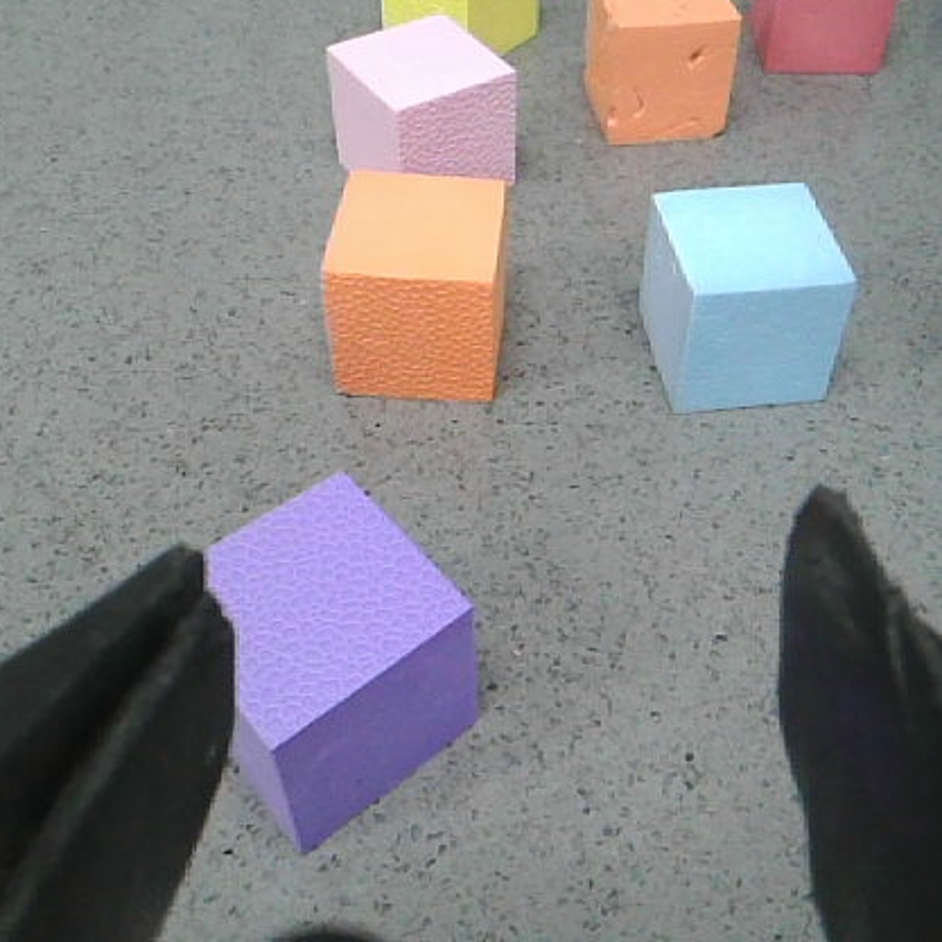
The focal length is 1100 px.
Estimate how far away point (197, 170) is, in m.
0.515
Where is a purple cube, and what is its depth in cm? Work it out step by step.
Position in the image: (355, 633)
Opposite edges: (236, 530), (415, 766)
Apparent size = √((415 - 236)² + (766 - 530)²) = 296 px
Physical size ≈ 8.1 cm
Distance from the camera = focal length × physical size / apparent size = 1100 × 8.1 / 296 = 30.1 cm
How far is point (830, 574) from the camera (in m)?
0.105
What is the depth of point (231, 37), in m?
0.606
